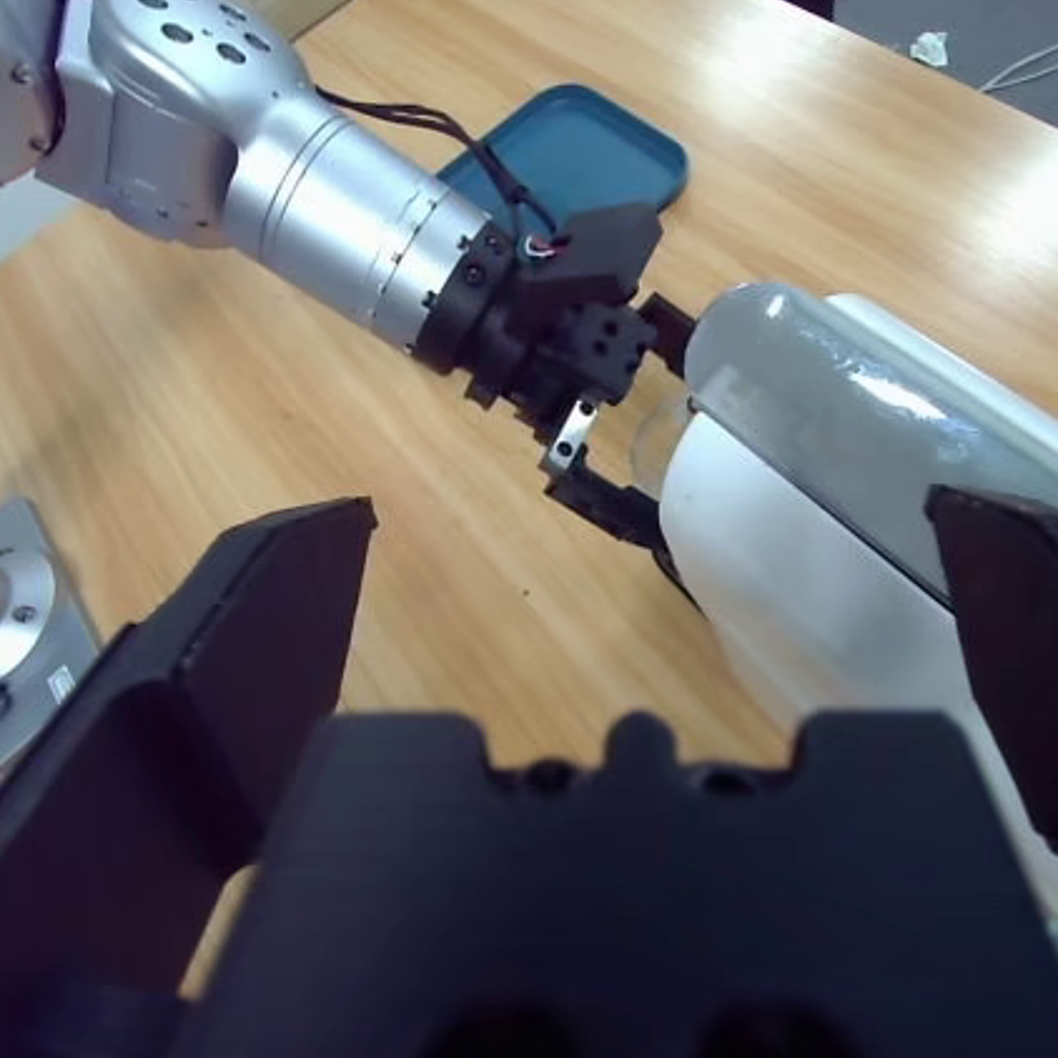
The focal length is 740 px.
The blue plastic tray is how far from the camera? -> about 572 millimetres
